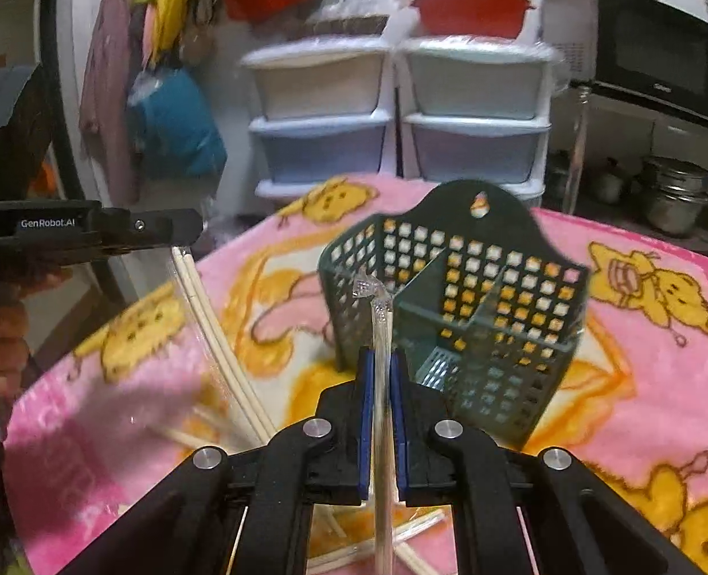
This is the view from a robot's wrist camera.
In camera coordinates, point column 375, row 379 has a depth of 4 inches.
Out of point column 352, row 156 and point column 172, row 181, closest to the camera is point column 352, row 156.
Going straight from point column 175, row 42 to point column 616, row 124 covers 59 inches.
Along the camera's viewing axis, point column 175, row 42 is 31 inches out.
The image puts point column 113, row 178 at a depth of 40 inches.
